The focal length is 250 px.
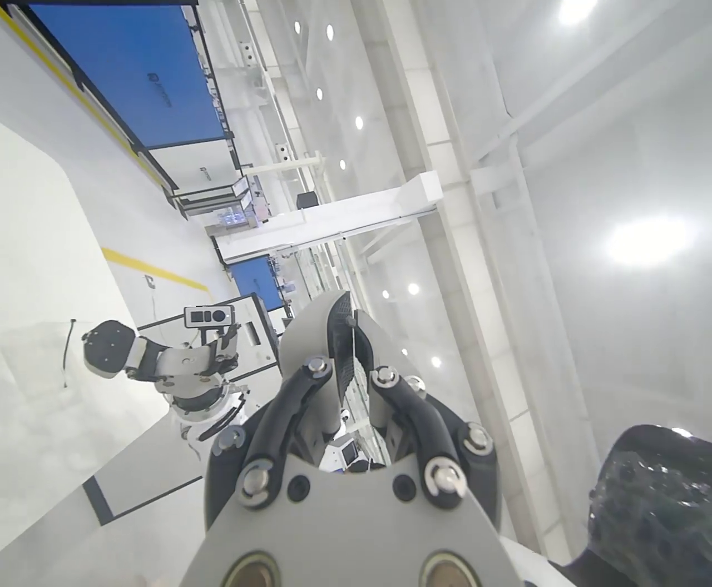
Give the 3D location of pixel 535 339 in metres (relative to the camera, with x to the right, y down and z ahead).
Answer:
(2.145, 0.447, 2.872)

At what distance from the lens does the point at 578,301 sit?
232.8 centimetres

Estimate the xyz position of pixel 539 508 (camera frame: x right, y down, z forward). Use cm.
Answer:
(240.4, 264.3, 314.6)

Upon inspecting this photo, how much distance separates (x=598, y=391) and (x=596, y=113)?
2402mm

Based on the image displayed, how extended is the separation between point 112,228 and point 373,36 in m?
4.122

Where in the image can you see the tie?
[351, 322]

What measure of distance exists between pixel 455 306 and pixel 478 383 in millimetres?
1190

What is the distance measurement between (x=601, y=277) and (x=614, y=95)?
1.319 meters

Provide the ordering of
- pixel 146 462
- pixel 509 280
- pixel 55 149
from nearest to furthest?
pixel 146 462 < pixel 55 149 < pixel 509 280

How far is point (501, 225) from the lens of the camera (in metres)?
2.903

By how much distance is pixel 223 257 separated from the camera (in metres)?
3.114

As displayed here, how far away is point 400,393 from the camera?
0.265 ft

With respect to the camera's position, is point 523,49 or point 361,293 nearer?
point 523,49

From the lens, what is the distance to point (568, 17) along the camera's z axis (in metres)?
1.855

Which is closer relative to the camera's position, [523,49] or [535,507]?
[523,49]

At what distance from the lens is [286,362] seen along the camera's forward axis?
0.334 ft

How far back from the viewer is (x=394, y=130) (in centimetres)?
355.9

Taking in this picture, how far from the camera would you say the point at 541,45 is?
2.069 meters
